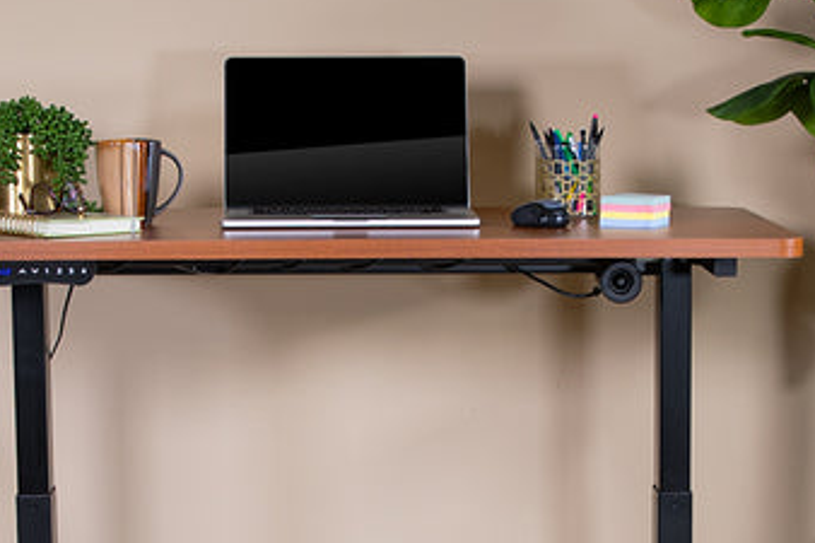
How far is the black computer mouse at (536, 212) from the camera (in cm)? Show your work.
Endpoints: (510, 214), (569, 214)
Actual size ≈ 8.6 cm
Apparent size = 569 - 510 = 59 px
Focal length ≈ 1740 px
Distance from the camera = focal length * actual size / apparent size = 1740 * 8.6 / 59 = 253.6 cm
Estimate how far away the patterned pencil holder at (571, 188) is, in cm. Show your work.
Endpoints: (536, 187), (600, 187)
Actual size ≈ 10.2 cm
Apparent size = 600 - 536 = 64 px
Distance from the camera = focal length * actual size / apparent size = 1740 * 10.2 / 64 = 277.3 cm
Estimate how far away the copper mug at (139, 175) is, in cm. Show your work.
Endpoints: (96, 177), (184, 177)
Actual size ≈ 13.5 cm
Apparent size = 184 - 96 = 88 px
Distance from the camera = focal length * actual size / apparent size = 1740 * 13.5 / 88 = 266.9 cm
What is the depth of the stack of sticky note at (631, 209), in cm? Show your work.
Endpoints: (599, 211), (671, 211)
Actual size ≈ 10.7 cm
Apparent size = 671 - 599 = 72 px
Distance from the camera = focal length * actual size / apparent size = 1740 * 10.7 / 72 = 258.6 cm
